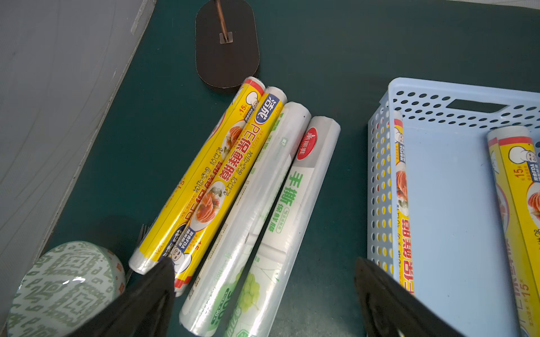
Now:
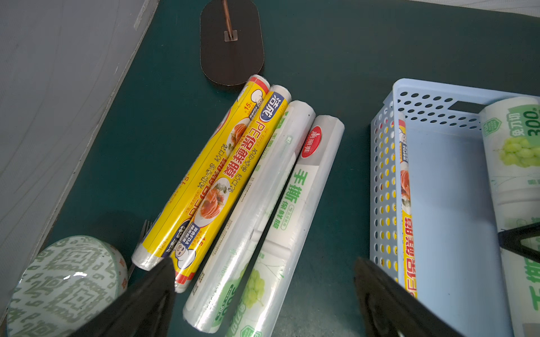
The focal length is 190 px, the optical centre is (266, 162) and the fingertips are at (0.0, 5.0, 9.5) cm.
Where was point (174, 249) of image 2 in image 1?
[170, 253]
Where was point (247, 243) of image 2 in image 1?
[242, 247]
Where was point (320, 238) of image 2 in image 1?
[316, 240]
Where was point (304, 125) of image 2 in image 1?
[299, 127]
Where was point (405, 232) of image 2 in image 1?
[402, 234]
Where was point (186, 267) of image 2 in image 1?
[182, 271]
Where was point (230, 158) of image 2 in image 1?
[226, 161]
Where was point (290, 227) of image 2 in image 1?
[285, 230]
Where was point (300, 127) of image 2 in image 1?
[295, 129]
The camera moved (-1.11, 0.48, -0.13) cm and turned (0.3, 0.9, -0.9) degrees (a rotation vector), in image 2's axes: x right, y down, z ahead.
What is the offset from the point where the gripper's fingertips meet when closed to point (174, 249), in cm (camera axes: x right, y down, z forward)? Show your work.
Match in image 1: (170, 253)
Lens distortion: small
Corrected for the turn = (170, 253) rotated by (-0.3, -0.9, 0.9) degrees = (165, 253)
Parallax in x = 165 - 174 = -9 px, too small to triangulate
Depth ≈ 24.1 cm
Right of the camera ≈ -11.8 cm
Down from the camera ≈ 10.4 cm
From the fingertips = (right, down, depth) - fingertips = (-11.8, 10.4, 24.1) - (0.0, 5.0, 9.5) = (-11.8, 5.4, 14.6) cm
Would closing now pinch that exact spot? no
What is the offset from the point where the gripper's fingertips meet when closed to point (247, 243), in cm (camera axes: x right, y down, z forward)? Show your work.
Match in image 1: (242, 247)
Lens distortion: small
Corrected for the turn = (242, 247) rotated by (-0.3, -0.9, 0.9) degrees = (238, 248)
Parallax in x = 238 - 247 = -9 px, too small to triangulate
Depth ≈ 23.4 cm
Right of the camera ≈ -2.4 cm
Down from the camera ≈ 9.3 cm
From the fingertips = (right, down, depth) - fingertips = (-2.4, 9.3, 23.4) - (0.0, 5.0, 9.5) = (-2.4, 4.3, 13.9) cm
Would closing now pinch that exact spot? no
